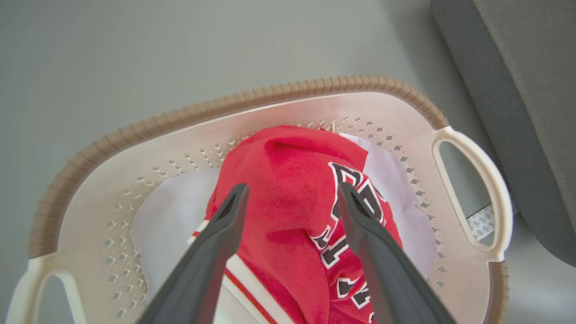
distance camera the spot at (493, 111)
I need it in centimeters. I'd say 32.0cm.
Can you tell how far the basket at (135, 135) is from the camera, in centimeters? It's 14.5cm away.
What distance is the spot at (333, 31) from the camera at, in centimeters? Estimated at 37.0cm.
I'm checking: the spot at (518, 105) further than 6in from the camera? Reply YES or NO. YES.
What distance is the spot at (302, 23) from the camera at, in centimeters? 35.9cm from the camera.
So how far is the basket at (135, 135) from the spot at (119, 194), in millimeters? About 66mm, straight-line.
